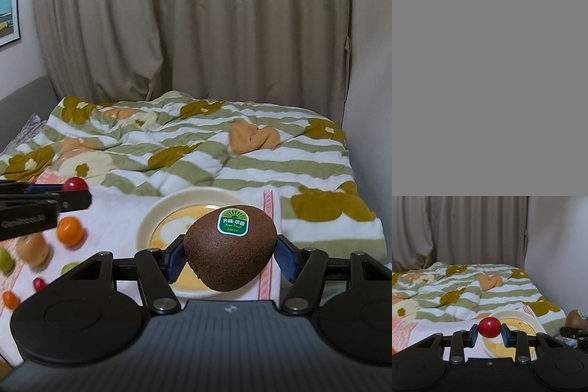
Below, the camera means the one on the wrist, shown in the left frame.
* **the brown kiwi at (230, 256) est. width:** 5.5 cm
